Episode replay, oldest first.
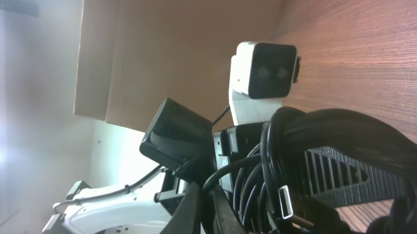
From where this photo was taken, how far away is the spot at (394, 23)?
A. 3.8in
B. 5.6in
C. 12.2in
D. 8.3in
C.
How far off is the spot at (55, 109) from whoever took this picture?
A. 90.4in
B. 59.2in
A.
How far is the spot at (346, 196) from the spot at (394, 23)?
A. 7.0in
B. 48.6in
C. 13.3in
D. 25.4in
C.
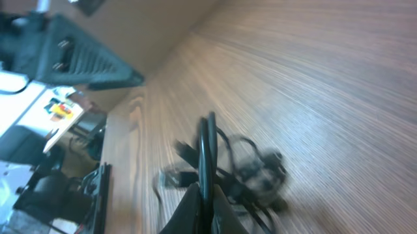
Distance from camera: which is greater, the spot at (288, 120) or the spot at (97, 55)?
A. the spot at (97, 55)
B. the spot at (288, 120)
B.
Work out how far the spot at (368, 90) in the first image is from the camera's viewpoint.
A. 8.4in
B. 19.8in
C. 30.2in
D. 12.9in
D.
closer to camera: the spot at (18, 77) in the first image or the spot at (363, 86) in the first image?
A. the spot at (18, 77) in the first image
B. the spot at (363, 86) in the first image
B.
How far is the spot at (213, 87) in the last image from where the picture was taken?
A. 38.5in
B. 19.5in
B.
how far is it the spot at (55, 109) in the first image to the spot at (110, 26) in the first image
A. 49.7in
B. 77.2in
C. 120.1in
B.
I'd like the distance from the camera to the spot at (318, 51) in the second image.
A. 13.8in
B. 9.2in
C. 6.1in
A.
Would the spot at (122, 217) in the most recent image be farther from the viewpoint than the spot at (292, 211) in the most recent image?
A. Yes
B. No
A.
